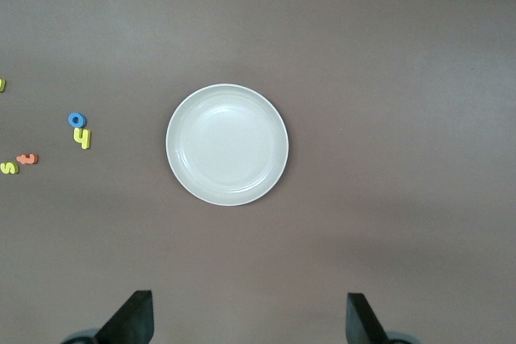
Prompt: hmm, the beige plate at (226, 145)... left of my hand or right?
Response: left

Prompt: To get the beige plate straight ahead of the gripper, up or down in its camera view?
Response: up

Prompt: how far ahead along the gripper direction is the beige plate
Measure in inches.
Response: 15.9

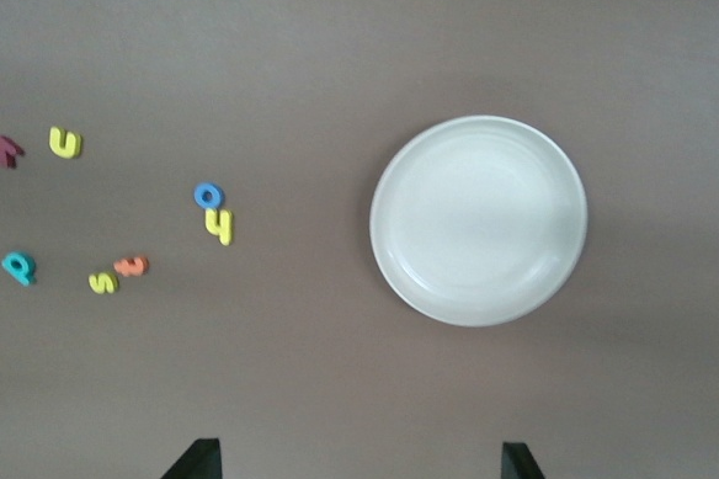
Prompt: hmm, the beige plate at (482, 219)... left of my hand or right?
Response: right

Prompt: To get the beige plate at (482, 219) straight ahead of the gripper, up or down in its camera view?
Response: up

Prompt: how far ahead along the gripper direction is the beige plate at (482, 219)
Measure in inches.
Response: 12.1

